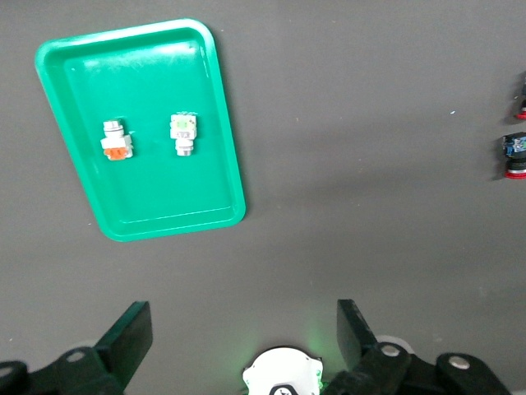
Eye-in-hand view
Is the breadth of the green tray at x=137, y=76 smaller than 40 centimetres? True or false? Answer: True
Estimate how far from the lens the green tray at x=137, y=76 is. [centimetres] Answer: 49.9 centimetres
